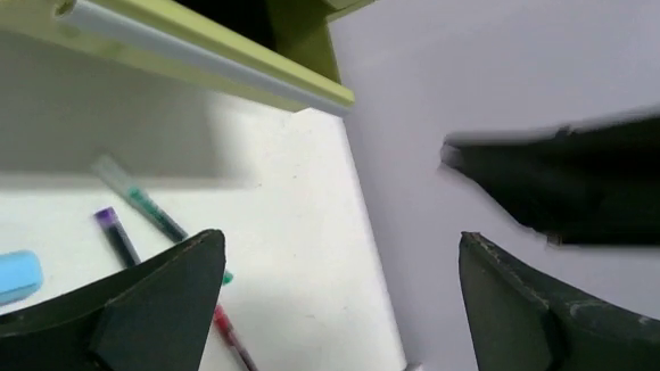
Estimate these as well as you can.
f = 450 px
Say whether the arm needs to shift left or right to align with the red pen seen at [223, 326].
Left

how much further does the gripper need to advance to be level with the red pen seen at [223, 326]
5.8 cm

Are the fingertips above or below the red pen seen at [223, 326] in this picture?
Above

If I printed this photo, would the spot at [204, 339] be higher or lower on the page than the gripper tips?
Lower

